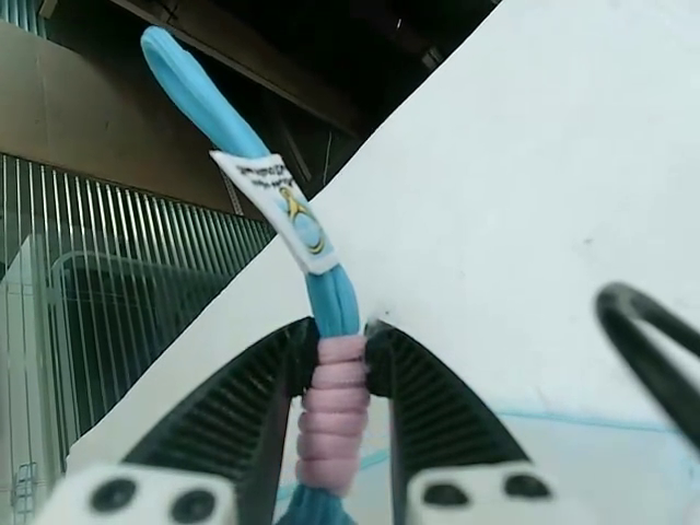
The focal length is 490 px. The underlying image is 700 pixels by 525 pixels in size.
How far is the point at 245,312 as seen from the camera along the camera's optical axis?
50.7 centimetres

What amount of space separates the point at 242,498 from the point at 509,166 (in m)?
0.31

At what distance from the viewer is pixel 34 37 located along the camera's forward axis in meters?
1.34

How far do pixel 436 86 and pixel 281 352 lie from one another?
0.34 m

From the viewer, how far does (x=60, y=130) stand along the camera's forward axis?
1.21 m

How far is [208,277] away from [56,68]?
2.294 feet

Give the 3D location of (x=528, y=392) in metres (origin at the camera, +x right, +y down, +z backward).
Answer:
(0.106, 0.082, -0.314)

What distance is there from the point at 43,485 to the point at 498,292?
781 millimetres

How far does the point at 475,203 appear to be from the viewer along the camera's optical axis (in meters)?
0.36

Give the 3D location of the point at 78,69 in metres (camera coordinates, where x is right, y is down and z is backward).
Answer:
(-0.802, -0.547, -1.396)

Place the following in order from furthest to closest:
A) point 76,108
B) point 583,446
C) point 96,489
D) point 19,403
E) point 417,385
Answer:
point 76,108 → point 19,403 → point 583,446 → point 417,385 → point 96,489

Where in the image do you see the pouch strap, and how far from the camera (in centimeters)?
(331, 290), 13.3 centimeters

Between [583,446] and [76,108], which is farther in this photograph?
[76,108]

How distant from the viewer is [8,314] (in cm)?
92.5

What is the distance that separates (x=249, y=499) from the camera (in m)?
0.08

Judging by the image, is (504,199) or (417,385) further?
(504,199)

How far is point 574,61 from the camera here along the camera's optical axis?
33.2cm

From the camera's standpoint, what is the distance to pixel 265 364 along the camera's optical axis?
0.11m
